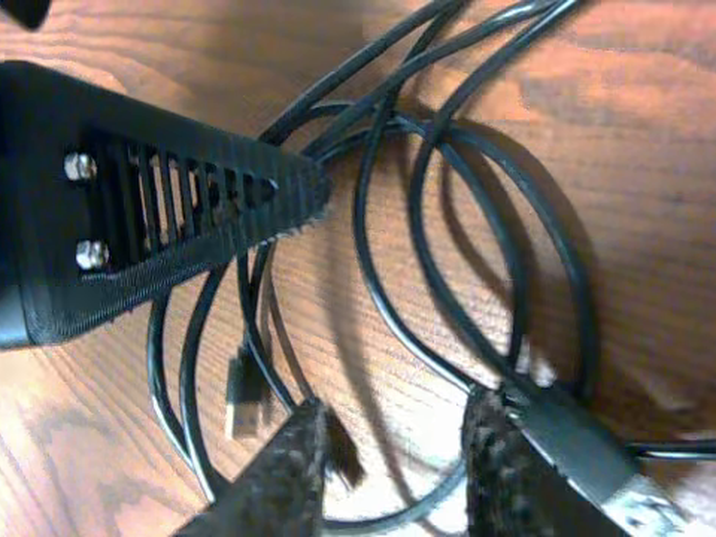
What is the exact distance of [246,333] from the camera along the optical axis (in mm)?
198

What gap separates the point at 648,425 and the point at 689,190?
59 mm

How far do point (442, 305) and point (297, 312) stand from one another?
64 mm

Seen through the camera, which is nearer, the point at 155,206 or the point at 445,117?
the point at 155,206

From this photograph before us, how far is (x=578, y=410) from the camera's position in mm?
119

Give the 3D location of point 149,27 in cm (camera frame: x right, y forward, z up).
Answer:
(-11.9, 28.0, 13.8)

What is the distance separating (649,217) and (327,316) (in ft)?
0.359

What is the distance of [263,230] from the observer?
13.6 centimetres

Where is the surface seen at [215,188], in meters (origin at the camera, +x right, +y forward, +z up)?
(-0.039, 0.134, 0.022)

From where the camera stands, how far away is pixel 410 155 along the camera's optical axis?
0.164m

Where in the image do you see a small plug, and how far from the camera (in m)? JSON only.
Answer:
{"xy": [245, 396], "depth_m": 0.198}

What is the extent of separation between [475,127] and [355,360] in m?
0.088

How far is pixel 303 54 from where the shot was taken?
0.200 m

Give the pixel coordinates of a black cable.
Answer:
[589,324]

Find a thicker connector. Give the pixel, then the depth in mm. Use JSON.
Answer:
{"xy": [582, 446], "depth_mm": 115}

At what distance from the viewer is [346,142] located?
7.04 inches

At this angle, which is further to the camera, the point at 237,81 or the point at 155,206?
the point at 237,81

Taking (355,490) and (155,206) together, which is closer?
(155,206)

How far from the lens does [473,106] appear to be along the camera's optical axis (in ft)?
0.496

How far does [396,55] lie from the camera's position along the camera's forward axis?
0.561 feet
